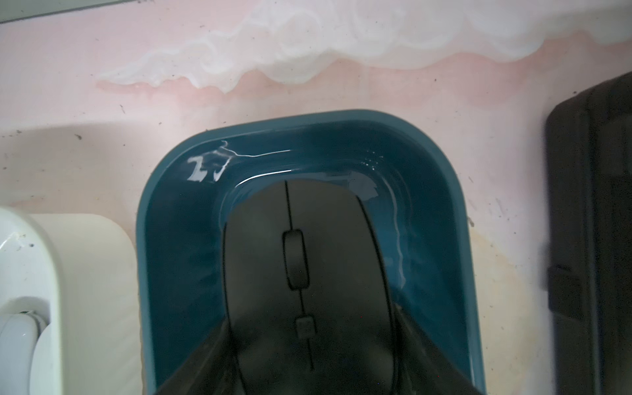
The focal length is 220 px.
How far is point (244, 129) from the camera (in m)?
0.11
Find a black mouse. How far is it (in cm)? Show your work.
Position in the image: (310, 310)
Edges: (225, 295), (387, 283)
Size in pixels = √((387 − 225)² + (295 − 283)²) = 162 px
Real size ≈ 5.5 cm
Distance from the camera = focal length × real size ÷ size in pixels = 220 × 5.5 ÷ 162 = 7.5 cm
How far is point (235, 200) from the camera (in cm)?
16.7
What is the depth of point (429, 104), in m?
0.16
